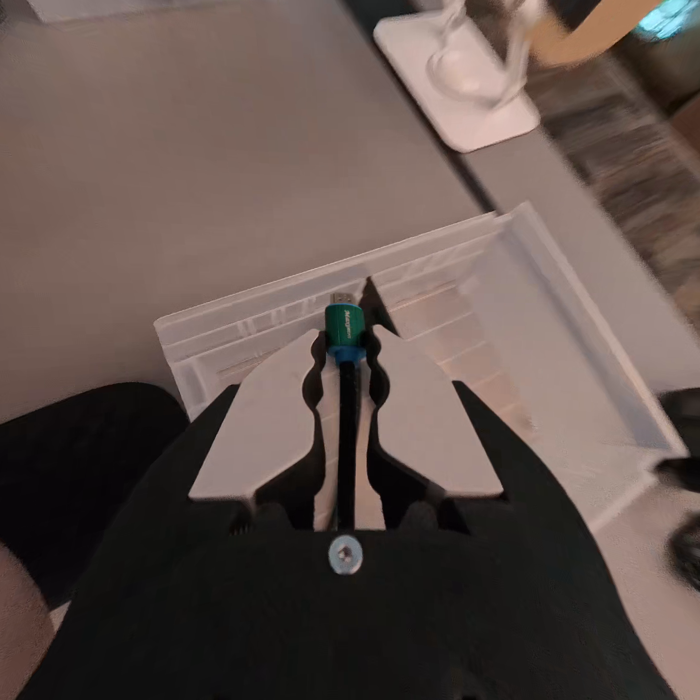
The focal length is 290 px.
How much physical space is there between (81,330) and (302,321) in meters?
0.182

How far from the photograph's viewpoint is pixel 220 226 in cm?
28.7

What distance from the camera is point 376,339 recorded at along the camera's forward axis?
0.385ft

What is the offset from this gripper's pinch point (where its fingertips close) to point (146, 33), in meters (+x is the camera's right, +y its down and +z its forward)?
(-0.223, -0.342, 0.180)

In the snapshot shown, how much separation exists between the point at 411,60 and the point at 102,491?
1.912 feet

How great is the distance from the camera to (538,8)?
24.1 centimetres

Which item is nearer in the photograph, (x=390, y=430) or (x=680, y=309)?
(x=390, y=430)

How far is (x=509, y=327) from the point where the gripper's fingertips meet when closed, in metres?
0.212

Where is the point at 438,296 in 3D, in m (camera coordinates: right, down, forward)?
(0.095, -0.057, 0.315)

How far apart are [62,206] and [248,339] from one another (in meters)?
0.220

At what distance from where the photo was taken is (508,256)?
25.6 centimetres

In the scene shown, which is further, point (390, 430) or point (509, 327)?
point (509, 327)

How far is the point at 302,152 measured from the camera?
327mm

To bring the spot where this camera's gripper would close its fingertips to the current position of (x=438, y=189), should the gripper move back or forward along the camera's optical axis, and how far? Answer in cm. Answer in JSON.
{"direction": "forward", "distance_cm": 21.0}

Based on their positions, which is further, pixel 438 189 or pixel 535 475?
pixel 438 189

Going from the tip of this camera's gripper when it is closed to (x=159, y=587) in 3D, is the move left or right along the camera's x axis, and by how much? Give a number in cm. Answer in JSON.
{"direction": "left", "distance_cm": 2.9}

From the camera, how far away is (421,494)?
0.065 metres

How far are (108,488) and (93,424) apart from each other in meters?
0.046

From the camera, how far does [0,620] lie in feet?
0.572

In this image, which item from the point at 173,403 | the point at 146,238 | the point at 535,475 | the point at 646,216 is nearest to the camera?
the point at 535,475

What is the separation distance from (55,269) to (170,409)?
0.520 feet

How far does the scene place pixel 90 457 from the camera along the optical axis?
20.5cm

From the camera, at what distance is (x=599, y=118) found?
5.543ft

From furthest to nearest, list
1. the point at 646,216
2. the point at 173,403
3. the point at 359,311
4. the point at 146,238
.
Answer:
1. the point at 646,216
2. the point at 146,238
3. the point at 173,403
4. the point at 359,311

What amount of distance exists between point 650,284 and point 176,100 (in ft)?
2.004

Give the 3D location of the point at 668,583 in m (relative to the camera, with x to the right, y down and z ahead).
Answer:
(0.314, 0.231, 0.290)

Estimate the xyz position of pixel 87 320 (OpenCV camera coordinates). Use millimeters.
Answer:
(-217, -25, 243)
